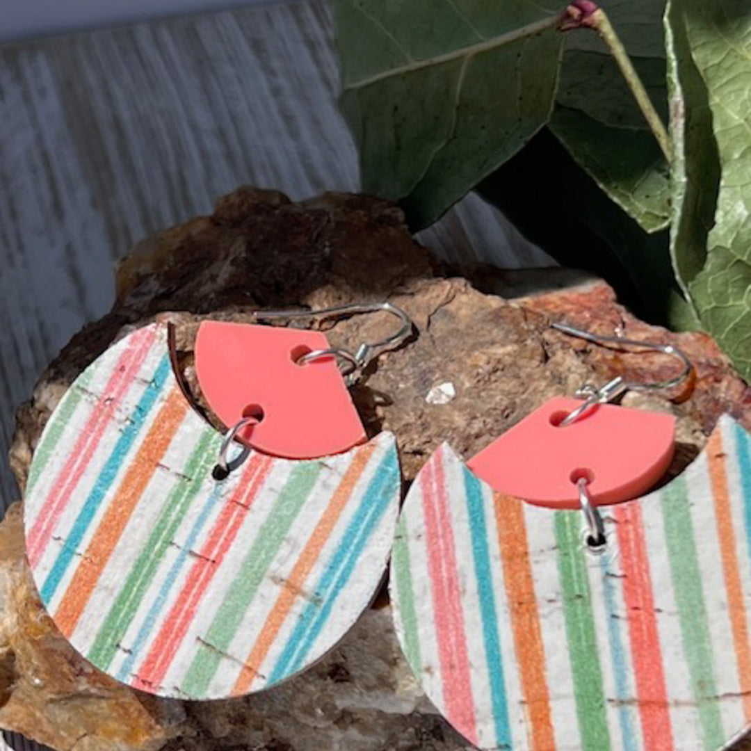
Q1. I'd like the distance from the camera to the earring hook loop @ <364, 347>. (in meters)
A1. Approximately 0.238 meters.

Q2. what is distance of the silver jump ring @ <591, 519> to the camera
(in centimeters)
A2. It's roughly 21.3 centimeters from the lens.

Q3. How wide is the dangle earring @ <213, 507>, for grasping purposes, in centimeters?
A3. I'd estimate 3.8 centimeters.

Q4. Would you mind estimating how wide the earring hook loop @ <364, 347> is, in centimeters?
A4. Just about 0.9 centimeters.

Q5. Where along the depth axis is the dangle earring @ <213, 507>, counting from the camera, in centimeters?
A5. That's 22.2 centimeters.

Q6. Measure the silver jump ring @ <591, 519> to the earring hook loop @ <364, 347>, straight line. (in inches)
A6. approx 1.5 inches

